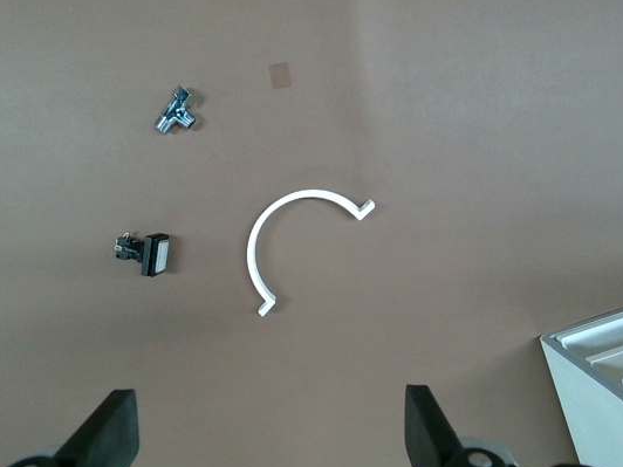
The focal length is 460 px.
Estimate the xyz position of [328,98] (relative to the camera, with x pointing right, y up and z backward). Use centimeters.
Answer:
(2.1, 16.4, -55.0)

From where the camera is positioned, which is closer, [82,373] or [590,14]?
[590,14]

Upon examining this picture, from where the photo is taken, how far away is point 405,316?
1.954 feet

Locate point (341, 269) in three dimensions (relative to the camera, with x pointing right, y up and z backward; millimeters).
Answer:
(38, -46, -584)

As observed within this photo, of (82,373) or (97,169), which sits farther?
(82,373)

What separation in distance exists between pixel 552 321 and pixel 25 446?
733 millimetres

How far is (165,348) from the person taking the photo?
0.599 meters

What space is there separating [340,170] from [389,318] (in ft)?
0.667

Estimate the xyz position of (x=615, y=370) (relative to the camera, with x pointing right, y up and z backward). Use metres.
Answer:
(0.330, -0.149, -0.498)

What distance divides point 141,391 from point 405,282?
0.382m

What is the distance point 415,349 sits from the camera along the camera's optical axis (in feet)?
1.978

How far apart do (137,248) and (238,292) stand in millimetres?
137

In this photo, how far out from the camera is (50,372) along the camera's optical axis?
1.980 feet

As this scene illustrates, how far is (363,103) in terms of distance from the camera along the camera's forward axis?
1.808 ft

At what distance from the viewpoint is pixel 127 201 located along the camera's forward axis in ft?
1.861

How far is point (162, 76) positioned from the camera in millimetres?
543

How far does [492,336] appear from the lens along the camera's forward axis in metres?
0.601

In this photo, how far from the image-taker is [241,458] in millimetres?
626

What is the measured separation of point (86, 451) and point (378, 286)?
49.5 cm

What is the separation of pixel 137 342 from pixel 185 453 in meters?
0.171

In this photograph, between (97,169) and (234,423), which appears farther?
(234,423)
